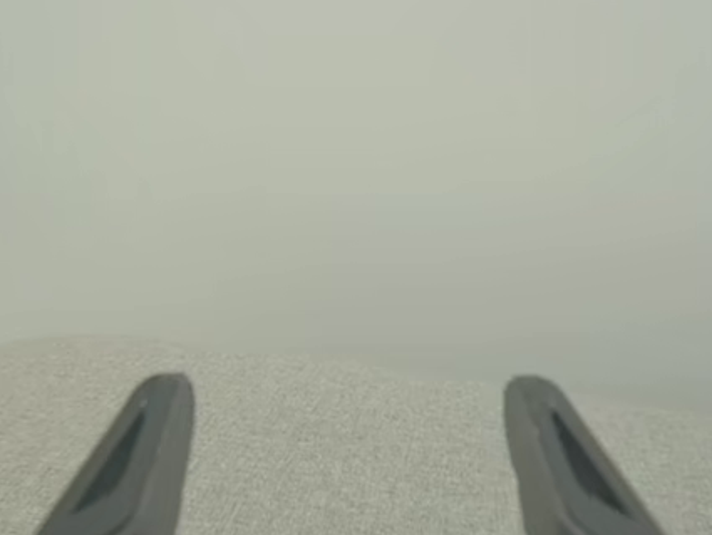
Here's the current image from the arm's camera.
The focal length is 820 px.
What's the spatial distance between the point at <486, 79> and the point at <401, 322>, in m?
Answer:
0.234 meters.
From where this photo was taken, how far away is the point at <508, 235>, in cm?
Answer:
72.0 centimeters.
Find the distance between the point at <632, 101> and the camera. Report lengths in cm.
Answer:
65.8 centimeters.
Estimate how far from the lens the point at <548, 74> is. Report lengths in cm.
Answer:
66.8 centimeters.
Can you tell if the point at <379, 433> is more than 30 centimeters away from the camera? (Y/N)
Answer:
Y.
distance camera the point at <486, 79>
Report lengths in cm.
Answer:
68.1 centimeters.
